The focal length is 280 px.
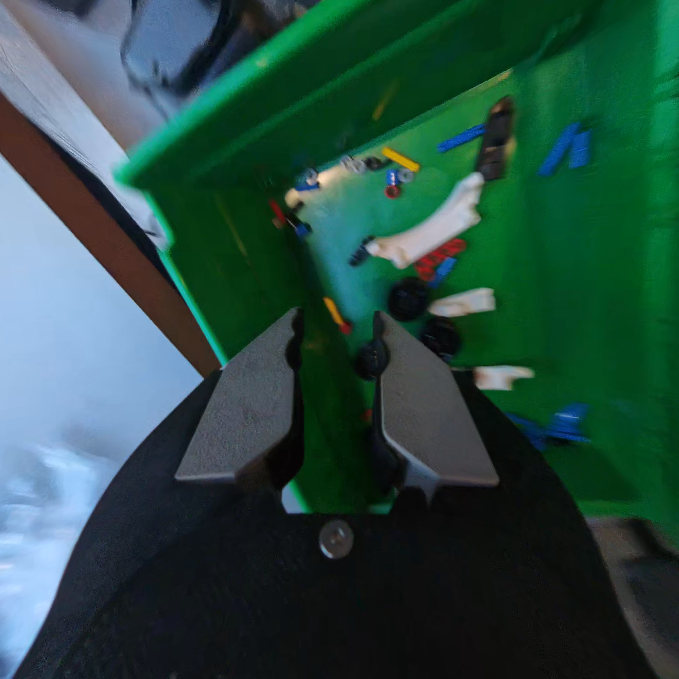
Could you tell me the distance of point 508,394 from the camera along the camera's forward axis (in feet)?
0.741

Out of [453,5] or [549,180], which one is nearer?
[453,5]

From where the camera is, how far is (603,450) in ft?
0.688

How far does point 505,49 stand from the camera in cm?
12.3

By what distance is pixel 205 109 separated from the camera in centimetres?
9.5

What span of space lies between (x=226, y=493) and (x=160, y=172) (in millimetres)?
127

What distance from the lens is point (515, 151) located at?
0.525ft

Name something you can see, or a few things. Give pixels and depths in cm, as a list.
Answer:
- yellow axle (400,160): 17.0 cm
- red beam (439,257): 18.7 cm
- green bin (587,294): 18.2 cm
- curved white panel (433,227): 18.1 cm

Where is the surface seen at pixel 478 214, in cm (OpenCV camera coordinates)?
(8.6, -7.8, 17.7)

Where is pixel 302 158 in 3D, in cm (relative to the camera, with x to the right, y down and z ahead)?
(-2.1, -10.4, 16.4)

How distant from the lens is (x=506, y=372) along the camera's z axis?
20.8 centimetres

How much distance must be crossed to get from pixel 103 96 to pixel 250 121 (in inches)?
7.28

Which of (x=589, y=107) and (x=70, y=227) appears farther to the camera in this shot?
(x=70, y=227)

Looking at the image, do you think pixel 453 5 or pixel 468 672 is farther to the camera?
pixel 453 5

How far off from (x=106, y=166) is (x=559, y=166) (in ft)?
1.048

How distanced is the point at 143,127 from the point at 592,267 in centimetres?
31.6

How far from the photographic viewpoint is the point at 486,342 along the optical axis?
212 mm

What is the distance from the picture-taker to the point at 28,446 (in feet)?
0.870
